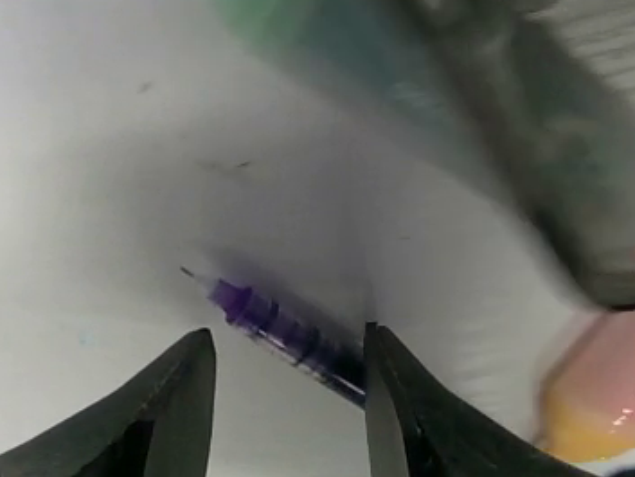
Point <608, 166> is at a depth of 0.12 m.
Point <378, 252> is at a depth of 0.14 m.
Point <168, 447> is at a depth of 0.10 m.
